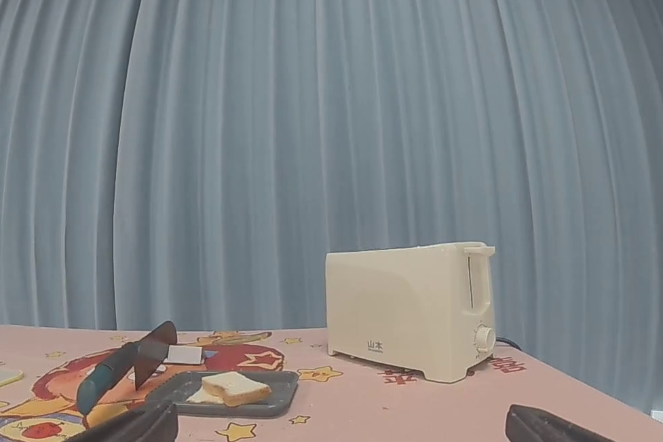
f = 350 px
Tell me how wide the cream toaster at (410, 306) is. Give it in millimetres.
149 mm.

